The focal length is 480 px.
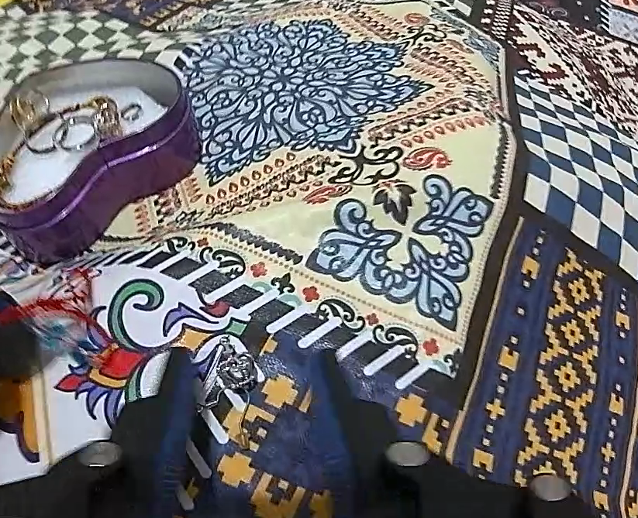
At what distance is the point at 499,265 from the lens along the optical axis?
16.1 cm

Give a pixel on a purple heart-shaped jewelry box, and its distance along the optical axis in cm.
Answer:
[106, 192], 18.1 cm

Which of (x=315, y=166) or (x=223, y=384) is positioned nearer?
(x=223, y=384)

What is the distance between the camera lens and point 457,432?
5.20 inches

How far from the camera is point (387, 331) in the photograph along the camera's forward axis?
5.62 inches

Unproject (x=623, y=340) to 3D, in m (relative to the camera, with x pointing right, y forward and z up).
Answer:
(0.120, 0.157, -0.032)

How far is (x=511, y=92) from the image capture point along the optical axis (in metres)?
0.235

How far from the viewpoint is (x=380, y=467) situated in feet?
0.267

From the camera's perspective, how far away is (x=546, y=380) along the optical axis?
0.478 ft

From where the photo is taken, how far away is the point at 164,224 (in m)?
0.182

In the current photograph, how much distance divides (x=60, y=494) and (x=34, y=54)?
0.997 ft

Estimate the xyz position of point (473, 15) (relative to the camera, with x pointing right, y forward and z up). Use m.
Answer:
(0.113, 0.292, 0.167)

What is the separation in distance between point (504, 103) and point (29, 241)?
22.7cm

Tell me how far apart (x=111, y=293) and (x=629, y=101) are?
0.423 meters

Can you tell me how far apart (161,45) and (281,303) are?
7.56 inches

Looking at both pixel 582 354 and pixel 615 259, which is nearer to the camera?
pixel 582 354

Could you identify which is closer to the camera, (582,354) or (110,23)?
(582,354)

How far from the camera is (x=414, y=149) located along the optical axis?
174 mm

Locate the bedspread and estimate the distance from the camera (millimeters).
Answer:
(416, 122), 184 millimeters

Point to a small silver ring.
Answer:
(234,372)
